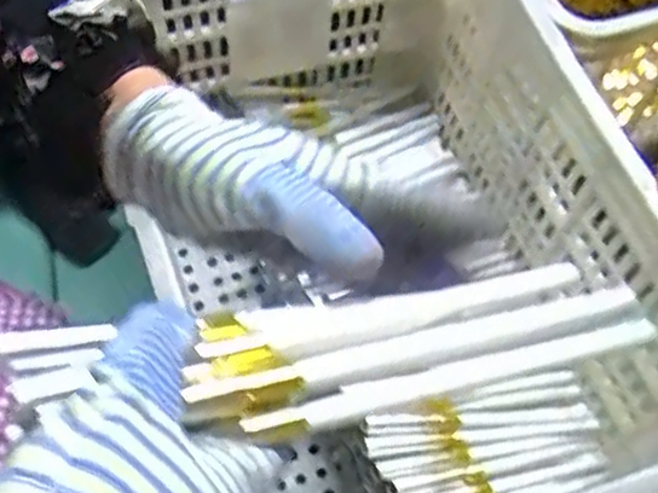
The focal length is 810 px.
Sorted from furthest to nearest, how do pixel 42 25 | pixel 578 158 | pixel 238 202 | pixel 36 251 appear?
pixel 578 158, pixel 36 251, pixel 42 25, pixel 238 202

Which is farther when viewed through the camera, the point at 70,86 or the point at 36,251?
the point at 36,251

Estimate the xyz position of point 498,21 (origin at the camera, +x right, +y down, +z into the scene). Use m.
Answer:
(0.140, -0.186, 0.675)

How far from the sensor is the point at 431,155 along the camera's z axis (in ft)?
2.819

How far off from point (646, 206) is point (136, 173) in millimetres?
362

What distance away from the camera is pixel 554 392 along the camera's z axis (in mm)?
714

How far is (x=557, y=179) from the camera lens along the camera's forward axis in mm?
650

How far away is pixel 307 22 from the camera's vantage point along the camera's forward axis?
77.6 centimetres

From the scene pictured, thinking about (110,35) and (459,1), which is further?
(459,1)

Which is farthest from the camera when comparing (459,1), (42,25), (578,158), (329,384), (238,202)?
(459,1)

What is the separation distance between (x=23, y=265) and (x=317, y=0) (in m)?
0.384

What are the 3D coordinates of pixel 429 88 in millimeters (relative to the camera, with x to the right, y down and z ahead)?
(102, -160, 827)

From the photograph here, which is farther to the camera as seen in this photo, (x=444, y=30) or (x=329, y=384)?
(x=444, y=30)

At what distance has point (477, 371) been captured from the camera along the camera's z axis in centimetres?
29.2

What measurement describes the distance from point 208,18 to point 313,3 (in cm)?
10.1

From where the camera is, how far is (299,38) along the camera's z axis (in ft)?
2.581

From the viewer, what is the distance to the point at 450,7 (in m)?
0.742

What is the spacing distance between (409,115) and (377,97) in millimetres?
41

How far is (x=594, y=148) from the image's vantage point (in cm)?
59.2

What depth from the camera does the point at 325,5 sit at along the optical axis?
30.19 inches

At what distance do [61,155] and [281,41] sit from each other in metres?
0.451

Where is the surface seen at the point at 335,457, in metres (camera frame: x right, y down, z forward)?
(0.006, 0.189, 0.727)
